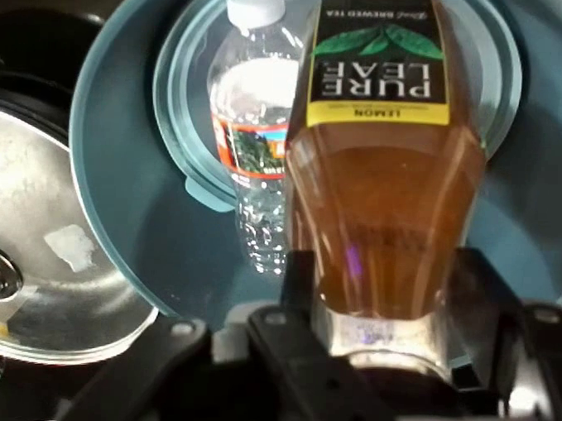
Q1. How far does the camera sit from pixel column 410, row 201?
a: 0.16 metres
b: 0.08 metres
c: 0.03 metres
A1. a

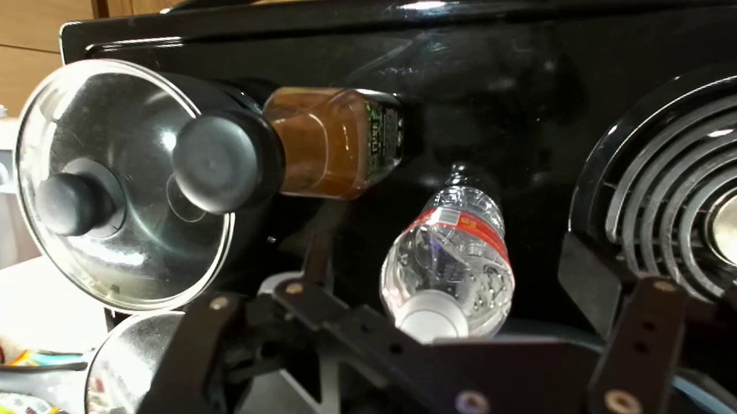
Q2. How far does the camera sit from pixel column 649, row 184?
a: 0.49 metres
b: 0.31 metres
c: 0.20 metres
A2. b

